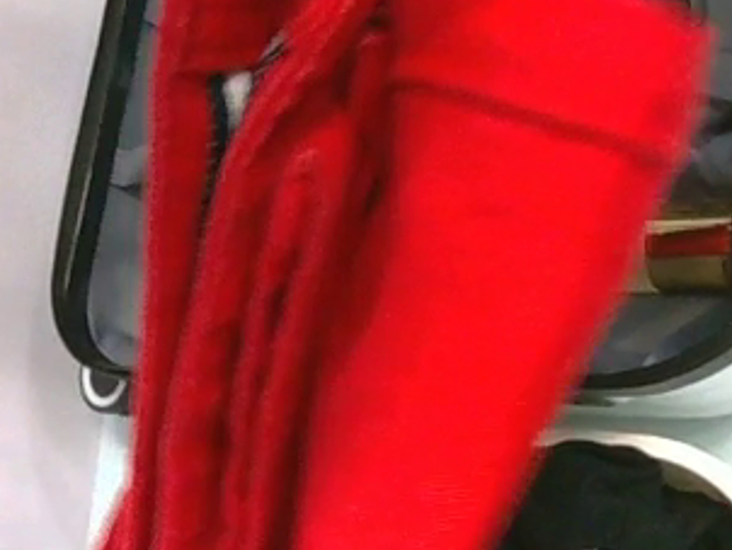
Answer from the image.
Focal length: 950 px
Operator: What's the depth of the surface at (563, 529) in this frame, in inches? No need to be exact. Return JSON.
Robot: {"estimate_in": 14}
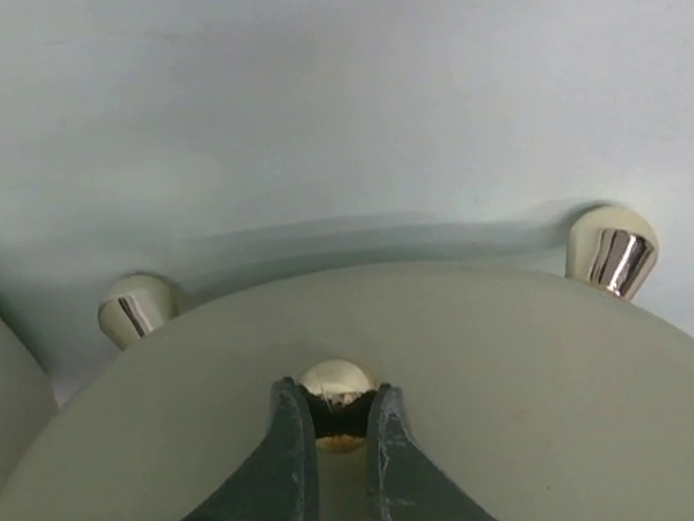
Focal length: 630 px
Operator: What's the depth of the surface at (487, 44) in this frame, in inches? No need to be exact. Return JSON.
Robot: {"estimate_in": 5}
